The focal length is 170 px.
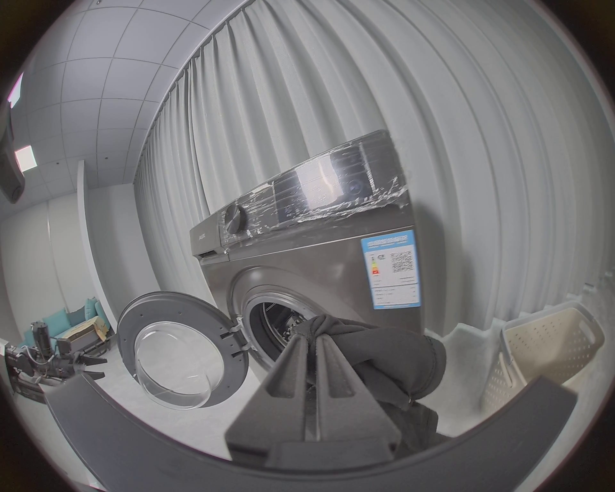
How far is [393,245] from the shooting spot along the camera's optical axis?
0.197m

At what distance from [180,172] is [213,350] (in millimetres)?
1689

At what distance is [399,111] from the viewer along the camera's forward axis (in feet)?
1.732

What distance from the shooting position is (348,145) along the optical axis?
0.633 ft

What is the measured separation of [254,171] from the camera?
956 mm

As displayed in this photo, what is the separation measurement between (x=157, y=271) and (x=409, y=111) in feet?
14.274

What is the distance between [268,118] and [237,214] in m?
0.854

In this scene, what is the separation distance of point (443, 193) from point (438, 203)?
49mm

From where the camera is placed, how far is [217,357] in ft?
1.381

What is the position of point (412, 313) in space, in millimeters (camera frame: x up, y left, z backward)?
(-97, -150, -205)

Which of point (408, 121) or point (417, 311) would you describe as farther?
point (408, 121)

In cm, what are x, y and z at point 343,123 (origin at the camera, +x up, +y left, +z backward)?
(58.1, -16.8, -67.6)

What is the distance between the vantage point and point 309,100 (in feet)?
2.126

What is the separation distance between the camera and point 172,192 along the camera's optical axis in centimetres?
151.0

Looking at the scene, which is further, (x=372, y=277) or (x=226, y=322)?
(x=226, y=322)

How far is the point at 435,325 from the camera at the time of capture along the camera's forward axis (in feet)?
2.281

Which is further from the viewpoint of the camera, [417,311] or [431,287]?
[431,287]

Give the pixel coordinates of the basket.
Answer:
(545, 347)
